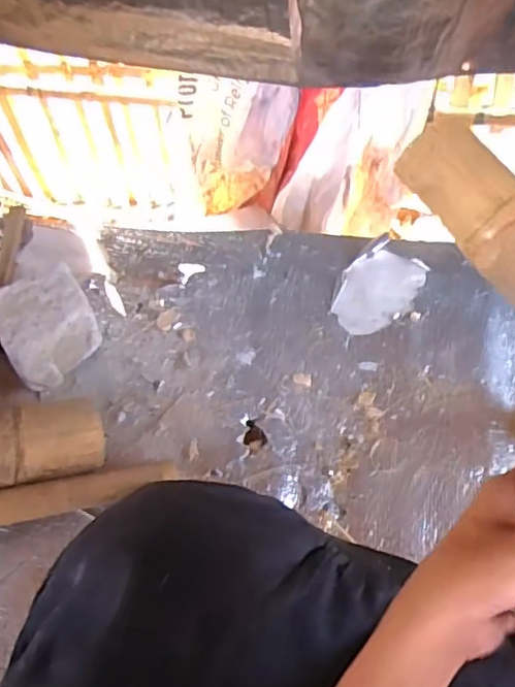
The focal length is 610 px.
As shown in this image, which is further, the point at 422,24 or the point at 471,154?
the point at 422,24

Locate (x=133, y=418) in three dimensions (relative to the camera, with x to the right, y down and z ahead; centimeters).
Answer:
(-15.3, 9.3, 76.0)

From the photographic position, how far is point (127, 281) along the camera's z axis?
90.1 cm

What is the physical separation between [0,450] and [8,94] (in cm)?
129.0

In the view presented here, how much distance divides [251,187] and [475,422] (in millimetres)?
954

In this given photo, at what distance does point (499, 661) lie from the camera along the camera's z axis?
46.8 centimetres

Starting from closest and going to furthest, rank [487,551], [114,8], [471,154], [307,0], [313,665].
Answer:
[487,551], [471,154], [313,665], [307,0], [114,8]

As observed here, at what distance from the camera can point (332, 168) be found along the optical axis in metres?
1.35

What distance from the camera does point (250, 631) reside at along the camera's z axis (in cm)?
46.6

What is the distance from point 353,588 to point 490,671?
0.393 ft

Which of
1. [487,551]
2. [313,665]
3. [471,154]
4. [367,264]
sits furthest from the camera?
[367,264]

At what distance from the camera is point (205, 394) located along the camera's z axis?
30.51 inches

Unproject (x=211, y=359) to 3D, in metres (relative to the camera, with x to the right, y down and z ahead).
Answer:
(-0.061, 0.022, 0.810)

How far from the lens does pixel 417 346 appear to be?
79.2cm

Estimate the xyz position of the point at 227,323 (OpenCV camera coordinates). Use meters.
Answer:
(-0.041, -0.027, 0.842)

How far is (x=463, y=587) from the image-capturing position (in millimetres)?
350

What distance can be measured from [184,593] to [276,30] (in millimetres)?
949

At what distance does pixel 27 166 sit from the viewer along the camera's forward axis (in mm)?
1861

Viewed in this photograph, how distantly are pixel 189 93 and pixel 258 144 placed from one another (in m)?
0.18

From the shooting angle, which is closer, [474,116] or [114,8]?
[114,8]

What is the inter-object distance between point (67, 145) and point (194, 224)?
22.06 inches

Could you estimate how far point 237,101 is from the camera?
4.363ft

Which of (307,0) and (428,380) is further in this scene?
(307,0)
